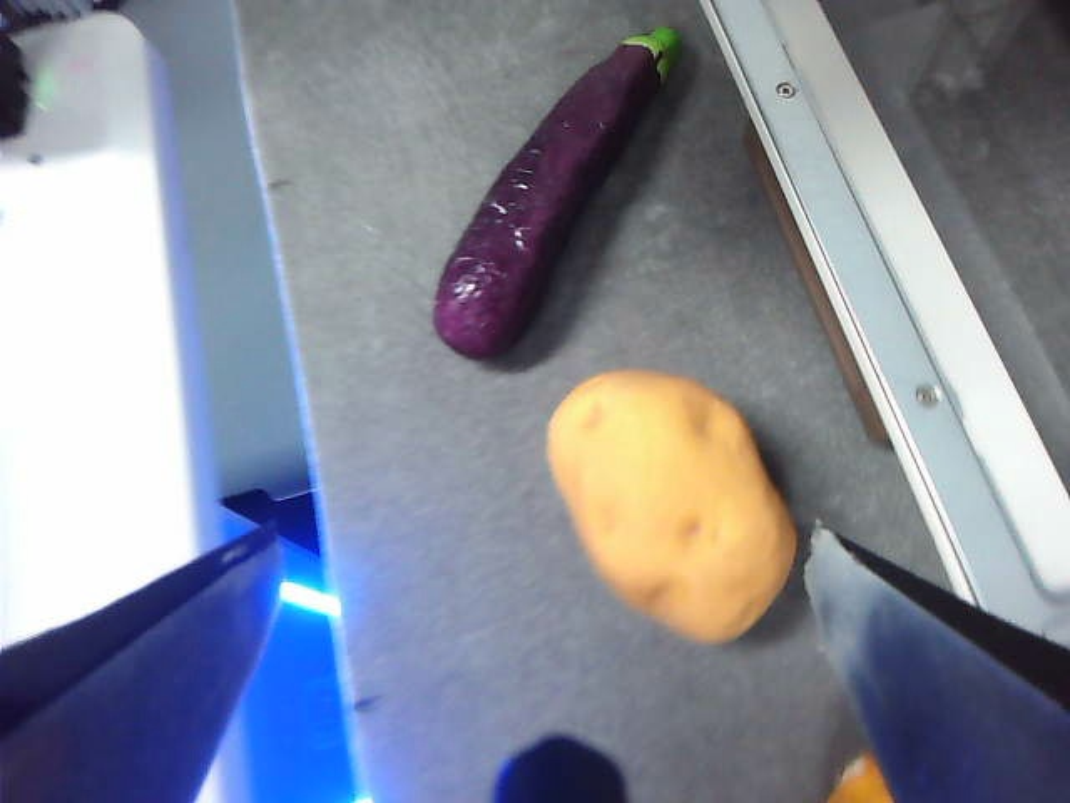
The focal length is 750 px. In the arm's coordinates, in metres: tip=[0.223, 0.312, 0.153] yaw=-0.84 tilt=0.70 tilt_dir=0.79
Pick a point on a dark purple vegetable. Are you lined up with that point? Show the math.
Dark purple vegetable: at (495, 275)
Going straight down, the gripper lands at: (564, 602)
Gap right in the picture ≈ -0.024 m
Gap up in the picture ≈ 0.111 m
Picture right, in the arm's axes = (cos(yaw), sin(yaw)) = (cos(-0.84), sin(-0.84)) = (0.667, -0.745)
Picture up, in the arm's axes = (-sin(yaw), cos(yaw)) = (0.745, 0.667)
Move = gap right × picture right + gap up × picture up = -0.024 × (0.667, -0.745) + 0.111 × (0.745, 0.667) = (0.067, 0.092) m
Target = tip + move = (0.223, 0.312) + (0.067, 0.092) = (0.290, 0.404) m
Distance to move = √(0.067² + 0.092²) = 0.114 m
Lined up (within 0.02 m)? 0.114 ≥ 0.02, so no
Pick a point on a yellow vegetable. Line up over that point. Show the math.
Yellow vegetable: at (674, 502)
Going straight down, the gripper lands at: (564, 602)
Gap right in the picture ≈ 0.033 m
Gap up in the picture ≈ 0.024 m
Picture right, in the arm's axes = (cos(yaw), sin(yaw)) = (cos(-0.84), sin(-0.84)) = (0.667, -0.745)
Picture up, in the arm's axes = (-sin(yaw), cos(yaw)) = (0.745, 0.667)
Move = gap right × picture right + gap up × picture up = 0.033 × (0.667, -0.745) + 0.024 × (0.745, 0.667) = (0.040, -0.009) m
Target = tip + move = (0.223, 0.312) + (0.040, -0.009) = (0.263, 0.303) m
Distance to move = √(0.040² + (-0.009)²) = 0.041 m
Lined up before moving (within 0.02 m)? 0.041 ≥ 0.02, so no
